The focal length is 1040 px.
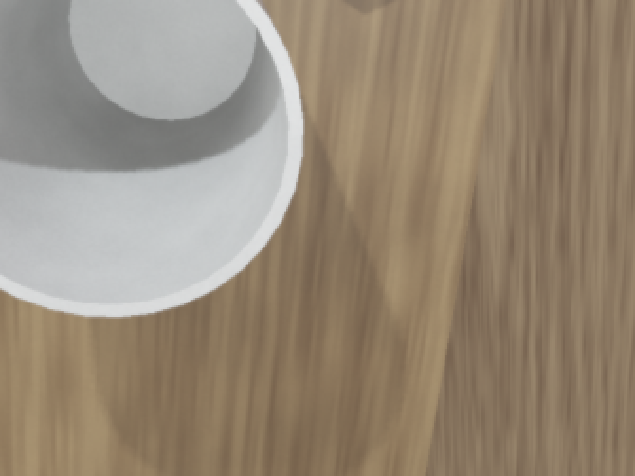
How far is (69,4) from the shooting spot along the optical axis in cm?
30.9

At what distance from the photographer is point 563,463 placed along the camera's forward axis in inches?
14.82

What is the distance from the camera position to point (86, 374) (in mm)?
363

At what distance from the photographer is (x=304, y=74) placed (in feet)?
1.057

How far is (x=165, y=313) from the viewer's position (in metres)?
0.354

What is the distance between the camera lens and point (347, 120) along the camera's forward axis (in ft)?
1.075

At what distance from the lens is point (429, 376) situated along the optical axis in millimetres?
362

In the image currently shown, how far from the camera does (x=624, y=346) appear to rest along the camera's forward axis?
35.8 cm
